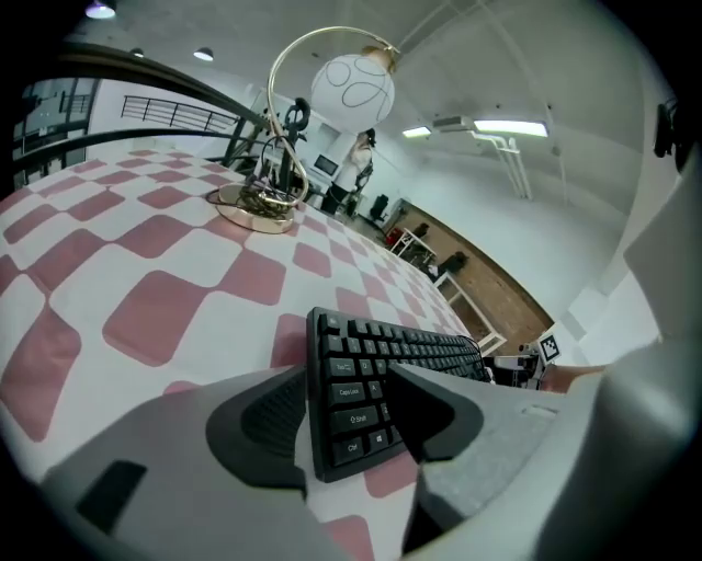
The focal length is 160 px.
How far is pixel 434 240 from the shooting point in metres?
3.808

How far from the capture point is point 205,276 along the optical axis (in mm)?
138

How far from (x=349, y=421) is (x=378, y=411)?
3.8cm

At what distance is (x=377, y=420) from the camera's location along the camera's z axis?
114mm

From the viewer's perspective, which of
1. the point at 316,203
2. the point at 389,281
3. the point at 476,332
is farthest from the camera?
the point at 476,332

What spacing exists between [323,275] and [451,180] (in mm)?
5198

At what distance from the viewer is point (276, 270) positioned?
0.213 m

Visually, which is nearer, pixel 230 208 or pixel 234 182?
pixel 230 208

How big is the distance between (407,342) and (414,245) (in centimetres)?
435.0

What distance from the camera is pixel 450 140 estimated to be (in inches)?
100.82

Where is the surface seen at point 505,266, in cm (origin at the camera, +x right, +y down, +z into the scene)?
(264.8, -25.3, 223.6)

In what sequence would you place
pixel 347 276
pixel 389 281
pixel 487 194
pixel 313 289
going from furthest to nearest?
pixel 487 194
pixel 389 281
pixel 347 276
pixel 313 289

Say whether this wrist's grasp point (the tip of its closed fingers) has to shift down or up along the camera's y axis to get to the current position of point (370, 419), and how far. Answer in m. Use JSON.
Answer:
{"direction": "down", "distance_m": 0.062}

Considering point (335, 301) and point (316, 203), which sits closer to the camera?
point (335, 301)

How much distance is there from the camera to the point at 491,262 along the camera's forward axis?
2.488 m

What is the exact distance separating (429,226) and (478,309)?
9.784 ft

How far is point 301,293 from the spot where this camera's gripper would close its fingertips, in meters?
0.127

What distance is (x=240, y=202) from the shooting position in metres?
0.232

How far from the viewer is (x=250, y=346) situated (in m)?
0.122

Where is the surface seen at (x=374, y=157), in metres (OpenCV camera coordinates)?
(0.817, -4.166, 4.776)

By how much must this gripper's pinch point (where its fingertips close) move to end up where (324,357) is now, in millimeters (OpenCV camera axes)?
(-28, 7, 14)

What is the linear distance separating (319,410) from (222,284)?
0.148m

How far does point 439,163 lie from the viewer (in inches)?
166.95

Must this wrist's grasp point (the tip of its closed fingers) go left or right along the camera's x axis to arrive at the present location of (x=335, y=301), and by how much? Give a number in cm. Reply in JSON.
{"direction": "left", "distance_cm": 2.9}

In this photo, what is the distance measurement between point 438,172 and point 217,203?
586.6 centimetres

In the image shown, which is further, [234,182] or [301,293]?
[234,182]

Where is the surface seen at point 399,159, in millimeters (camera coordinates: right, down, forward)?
(1695, -4182, 4813)
